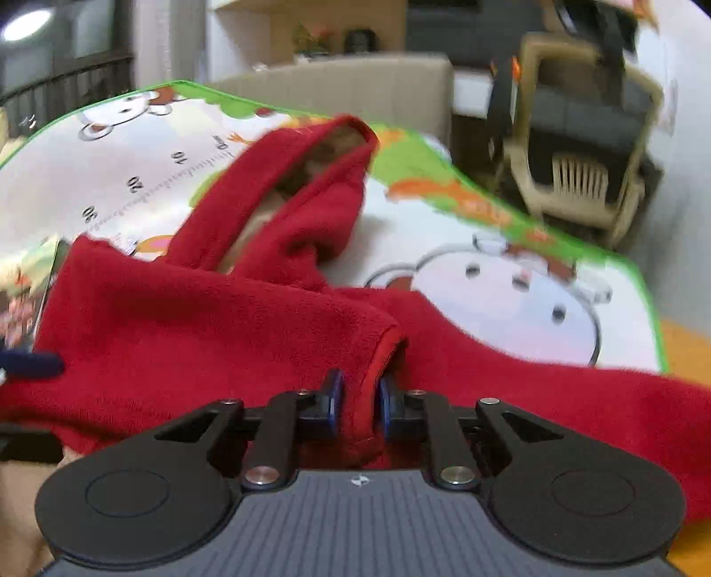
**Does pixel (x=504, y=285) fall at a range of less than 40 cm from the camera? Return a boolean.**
true

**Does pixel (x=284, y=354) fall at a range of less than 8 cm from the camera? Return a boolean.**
false

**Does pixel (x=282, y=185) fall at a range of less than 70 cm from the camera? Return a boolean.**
true

